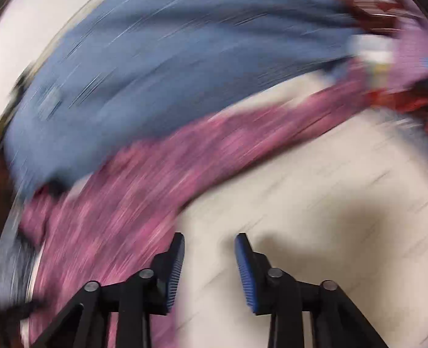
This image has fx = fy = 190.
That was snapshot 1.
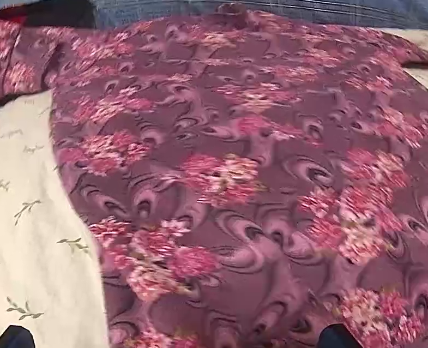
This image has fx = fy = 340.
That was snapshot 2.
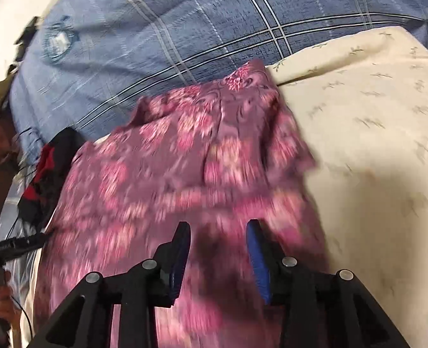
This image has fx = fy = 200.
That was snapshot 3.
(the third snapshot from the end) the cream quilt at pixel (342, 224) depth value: 119 millimeters
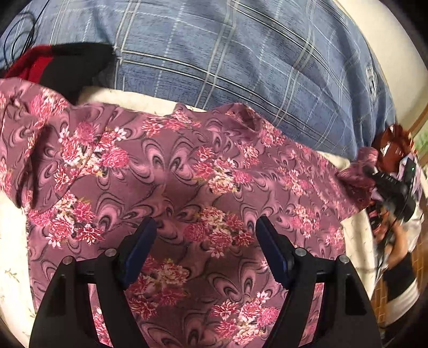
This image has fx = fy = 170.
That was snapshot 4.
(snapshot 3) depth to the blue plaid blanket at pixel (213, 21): 213 millimeters
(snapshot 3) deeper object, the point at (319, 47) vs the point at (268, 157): the point at (319, 47)
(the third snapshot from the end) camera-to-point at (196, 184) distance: 228 millimeters
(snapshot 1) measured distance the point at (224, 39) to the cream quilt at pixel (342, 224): 317 millimeters
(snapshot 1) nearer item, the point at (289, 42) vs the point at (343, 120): the point at (343, 120)
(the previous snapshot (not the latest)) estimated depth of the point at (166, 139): 212 millimeters
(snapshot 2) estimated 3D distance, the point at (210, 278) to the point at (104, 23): 450 millimeters
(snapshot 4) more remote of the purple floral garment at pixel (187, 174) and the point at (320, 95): the point at (320, 95)
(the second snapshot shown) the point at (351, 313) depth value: 176 millimeters
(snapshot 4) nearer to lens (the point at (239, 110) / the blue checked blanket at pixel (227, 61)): the blue checked blanket at pixel (227, 61)
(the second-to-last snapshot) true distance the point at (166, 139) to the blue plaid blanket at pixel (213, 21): 182 millimeters
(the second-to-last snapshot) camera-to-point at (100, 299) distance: 55 millimeters
